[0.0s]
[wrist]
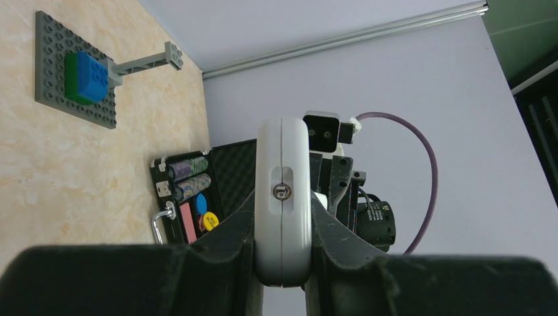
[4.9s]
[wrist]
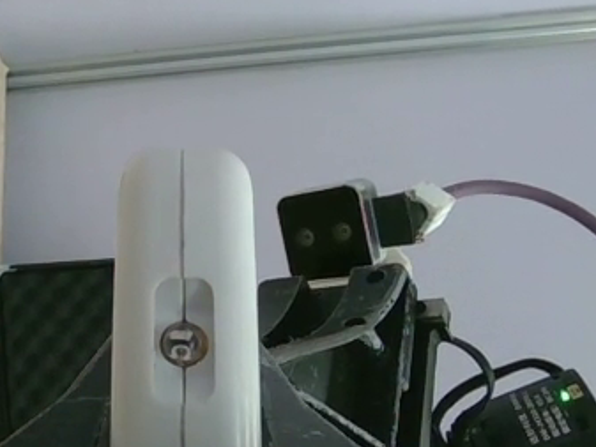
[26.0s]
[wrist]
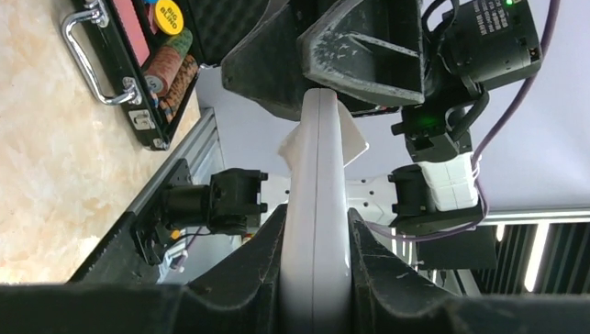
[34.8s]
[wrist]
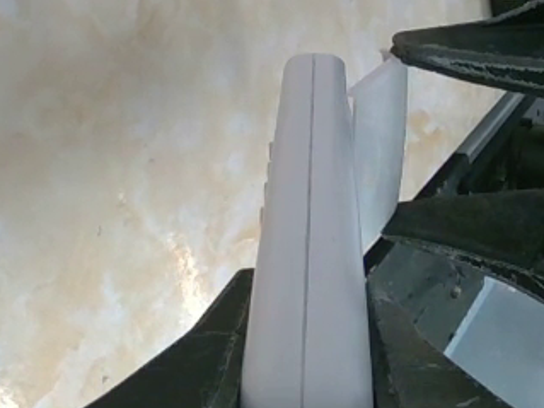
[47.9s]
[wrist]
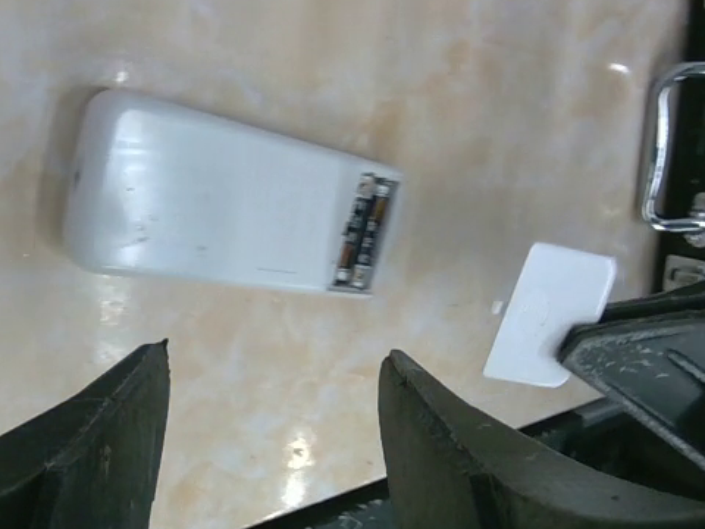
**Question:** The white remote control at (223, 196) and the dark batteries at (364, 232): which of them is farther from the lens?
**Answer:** dark batteries

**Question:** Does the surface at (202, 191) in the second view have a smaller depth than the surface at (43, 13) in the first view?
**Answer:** Yep.

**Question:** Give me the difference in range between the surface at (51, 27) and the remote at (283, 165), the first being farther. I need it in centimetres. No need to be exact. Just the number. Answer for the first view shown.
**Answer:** 29

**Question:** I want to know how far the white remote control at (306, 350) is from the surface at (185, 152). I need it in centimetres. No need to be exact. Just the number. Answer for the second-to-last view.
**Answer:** 18

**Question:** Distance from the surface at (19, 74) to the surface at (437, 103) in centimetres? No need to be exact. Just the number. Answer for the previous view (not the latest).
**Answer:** 29

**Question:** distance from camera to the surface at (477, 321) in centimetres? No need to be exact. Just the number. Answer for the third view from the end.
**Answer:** 4

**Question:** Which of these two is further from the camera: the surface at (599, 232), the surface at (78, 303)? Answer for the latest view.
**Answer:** surface at (599, 232)

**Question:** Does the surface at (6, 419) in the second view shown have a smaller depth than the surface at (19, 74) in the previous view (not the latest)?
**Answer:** Nope.

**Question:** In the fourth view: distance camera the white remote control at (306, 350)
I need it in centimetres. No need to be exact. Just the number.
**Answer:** 9

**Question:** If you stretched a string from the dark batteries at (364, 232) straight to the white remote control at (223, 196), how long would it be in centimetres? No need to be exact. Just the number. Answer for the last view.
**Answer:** 7

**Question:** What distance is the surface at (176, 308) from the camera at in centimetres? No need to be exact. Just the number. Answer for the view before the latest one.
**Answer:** 27

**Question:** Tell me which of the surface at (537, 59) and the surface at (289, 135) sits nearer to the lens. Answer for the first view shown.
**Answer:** surface at (289, 135)

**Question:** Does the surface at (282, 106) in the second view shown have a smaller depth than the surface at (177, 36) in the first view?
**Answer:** Nope.

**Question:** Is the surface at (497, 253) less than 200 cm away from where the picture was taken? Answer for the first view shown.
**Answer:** Yep.

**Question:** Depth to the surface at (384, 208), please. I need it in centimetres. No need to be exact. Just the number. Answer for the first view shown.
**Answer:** 36

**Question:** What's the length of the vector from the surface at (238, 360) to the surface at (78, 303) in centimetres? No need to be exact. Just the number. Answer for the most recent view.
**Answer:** 7

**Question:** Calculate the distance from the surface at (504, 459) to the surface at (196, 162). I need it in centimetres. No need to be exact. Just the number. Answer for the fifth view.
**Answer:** 13

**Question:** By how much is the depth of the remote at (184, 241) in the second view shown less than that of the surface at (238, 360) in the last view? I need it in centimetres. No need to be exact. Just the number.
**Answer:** 15

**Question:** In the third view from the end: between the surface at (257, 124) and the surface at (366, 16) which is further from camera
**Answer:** surface at (257, 124)

